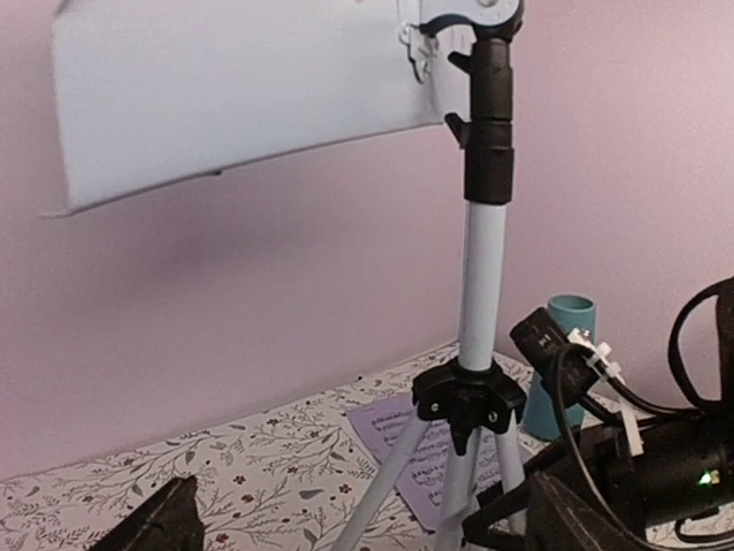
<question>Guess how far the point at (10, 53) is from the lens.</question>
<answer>0.391 m</answer>
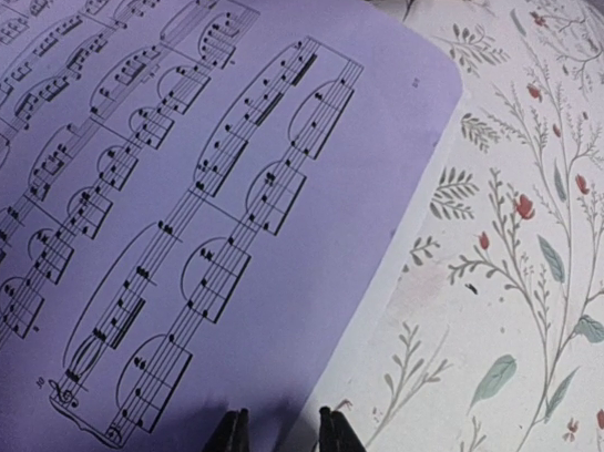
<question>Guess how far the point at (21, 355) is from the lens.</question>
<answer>0.083 m</answer>
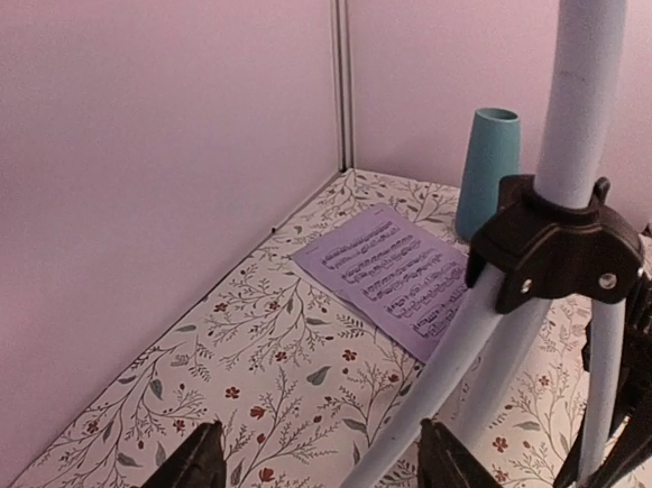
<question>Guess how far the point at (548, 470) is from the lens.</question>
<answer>0.289 m</answer>
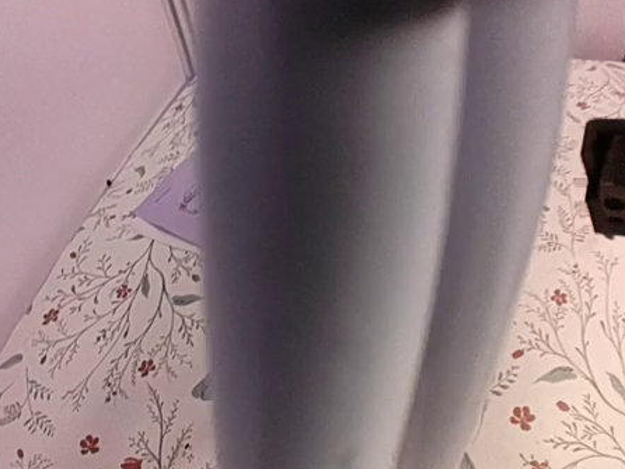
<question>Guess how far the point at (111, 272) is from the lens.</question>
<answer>0.418 m</answer>
